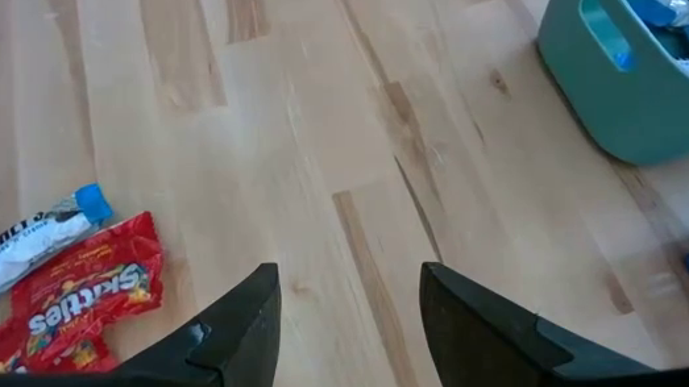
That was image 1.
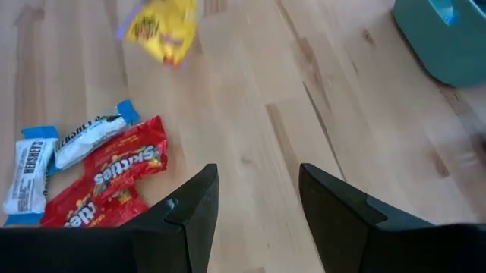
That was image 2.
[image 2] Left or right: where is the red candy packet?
Left.
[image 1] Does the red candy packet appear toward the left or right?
Left.
